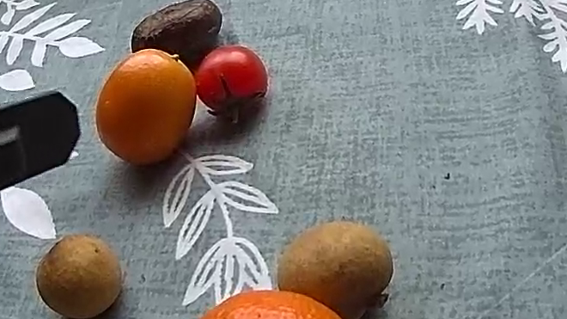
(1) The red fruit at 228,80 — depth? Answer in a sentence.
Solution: The depth of the red fruit at 228,80 is 18.7 cm.
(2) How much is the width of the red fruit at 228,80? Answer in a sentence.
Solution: The span of the red fruit at 228,80 from edge to edge is 2.6 cm.
